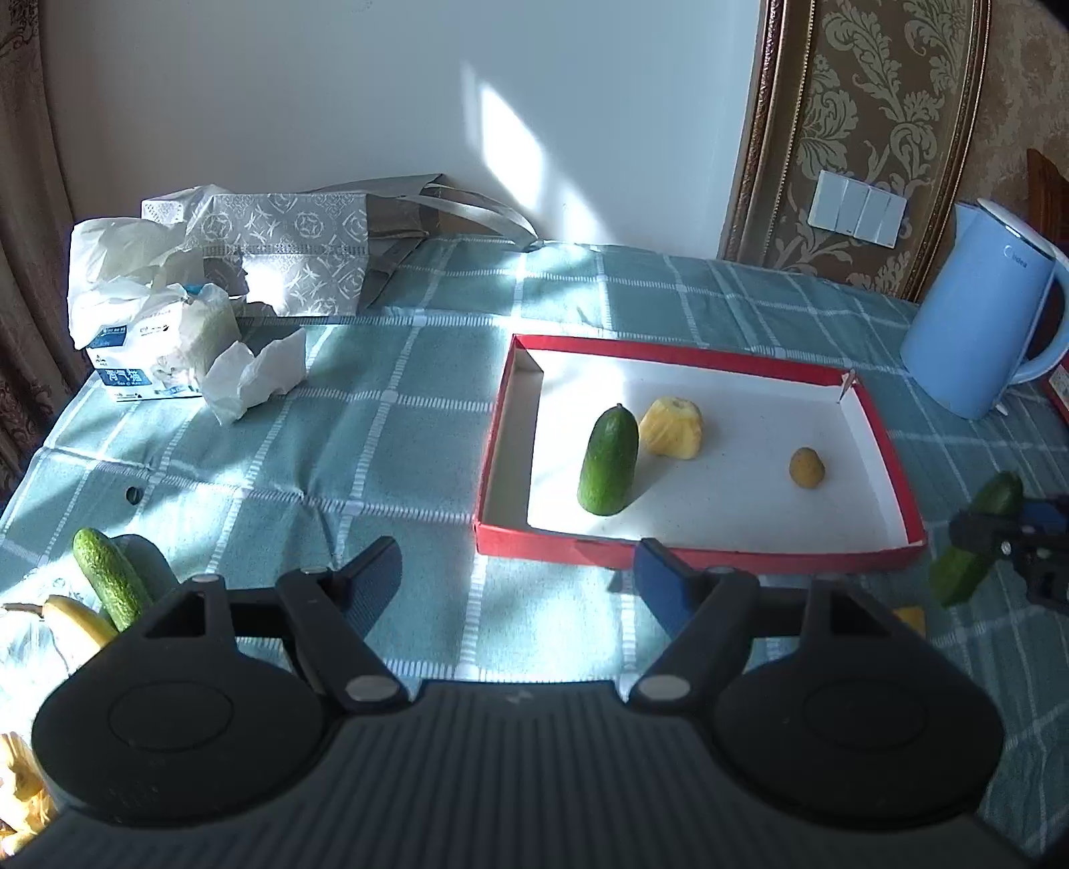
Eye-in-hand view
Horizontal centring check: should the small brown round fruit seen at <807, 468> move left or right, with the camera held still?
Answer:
Left.
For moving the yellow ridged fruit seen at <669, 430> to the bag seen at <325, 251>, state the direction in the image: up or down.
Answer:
Up.
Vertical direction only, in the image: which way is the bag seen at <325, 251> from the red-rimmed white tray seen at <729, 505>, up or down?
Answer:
Up.
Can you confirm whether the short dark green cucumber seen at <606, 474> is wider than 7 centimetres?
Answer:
No.
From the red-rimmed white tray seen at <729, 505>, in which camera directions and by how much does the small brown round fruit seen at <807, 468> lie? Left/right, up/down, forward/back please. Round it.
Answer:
6 centimetres right, 2 centimetres up and 0 centimetres back.
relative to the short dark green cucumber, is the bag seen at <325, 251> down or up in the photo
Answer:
Up.
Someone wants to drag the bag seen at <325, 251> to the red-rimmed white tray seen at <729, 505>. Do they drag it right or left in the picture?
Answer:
Right.
